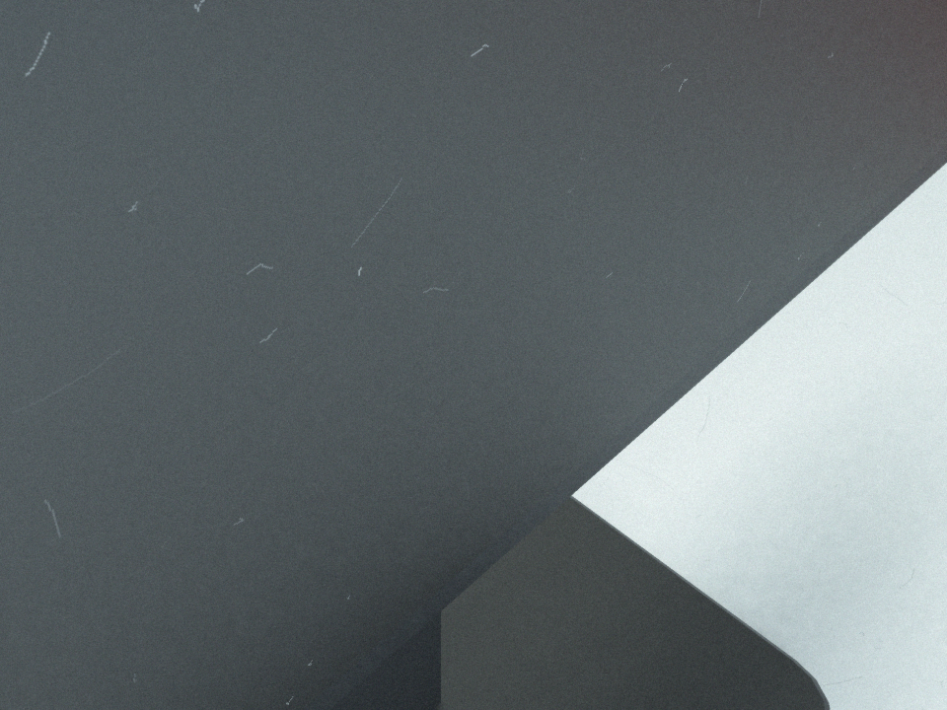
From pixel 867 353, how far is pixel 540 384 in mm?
227

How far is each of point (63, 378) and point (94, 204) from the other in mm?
32

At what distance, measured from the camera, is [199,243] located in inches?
11.30

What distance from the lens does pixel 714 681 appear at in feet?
1.673

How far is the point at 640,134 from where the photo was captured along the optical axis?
38.5 cm

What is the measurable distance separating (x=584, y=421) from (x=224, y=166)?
185mm

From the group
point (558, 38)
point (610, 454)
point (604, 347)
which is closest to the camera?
point (558, 38)

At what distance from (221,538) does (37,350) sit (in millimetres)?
82

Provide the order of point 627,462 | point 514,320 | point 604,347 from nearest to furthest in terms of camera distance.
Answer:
point 514,320 < point 604,347 < point 627,462

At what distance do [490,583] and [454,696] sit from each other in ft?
0.132

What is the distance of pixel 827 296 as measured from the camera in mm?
625

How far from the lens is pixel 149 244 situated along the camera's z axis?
0.910 feet

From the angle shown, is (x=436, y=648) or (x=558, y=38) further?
(x=436, y=648)

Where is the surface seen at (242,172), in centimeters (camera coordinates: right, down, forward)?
(-3.7, -3.0, 28.5)

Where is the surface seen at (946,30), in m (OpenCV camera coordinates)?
(0.132, -0.090, 0.492)

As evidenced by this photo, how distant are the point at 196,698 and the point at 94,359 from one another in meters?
0.113

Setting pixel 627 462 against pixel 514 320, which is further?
pixel 627 462

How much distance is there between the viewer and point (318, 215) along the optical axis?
308mm

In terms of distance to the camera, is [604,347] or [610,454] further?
[610,454]

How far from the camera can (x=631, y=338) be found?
0.441 meters

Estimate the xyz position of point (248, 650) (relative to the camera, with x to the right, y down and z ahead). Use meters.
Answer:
(-0.048, 0.063, 0.376)

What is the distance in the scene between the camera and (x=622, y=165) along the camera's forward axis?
38.6cm

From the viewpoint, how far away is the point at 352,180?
0.311 metres
